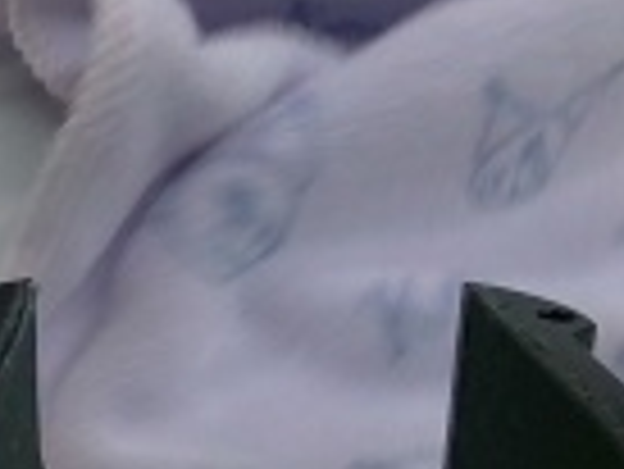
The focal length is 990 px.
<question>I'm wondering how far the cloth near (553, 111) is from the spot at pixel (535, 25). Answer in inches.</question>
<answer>0.6 inches.</answer>
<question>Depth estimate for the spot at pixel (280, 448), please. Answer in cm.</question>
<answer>10.6 centimetres.</answer>
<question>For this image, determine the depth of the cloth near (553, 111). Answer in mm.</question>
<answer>171 millimetres.</answer>
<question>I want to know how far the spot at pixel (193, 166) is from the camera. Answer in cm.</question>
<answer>13.4 centimetres.</answer>
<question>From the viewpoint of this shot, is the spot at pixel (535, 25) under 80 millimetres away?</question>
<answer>No.</answer>
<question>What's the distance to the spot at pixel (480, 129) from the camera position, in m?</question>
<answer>0.159 metres.</answer>
